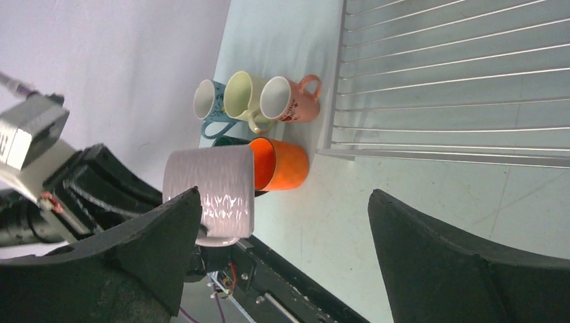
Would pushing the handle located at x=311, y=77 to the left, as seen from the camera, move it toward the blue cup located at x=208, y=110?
yes

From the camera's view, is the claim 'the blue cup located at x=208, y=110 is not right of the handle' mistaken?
no

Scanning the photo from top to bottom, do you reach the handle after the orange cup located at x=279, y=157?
no

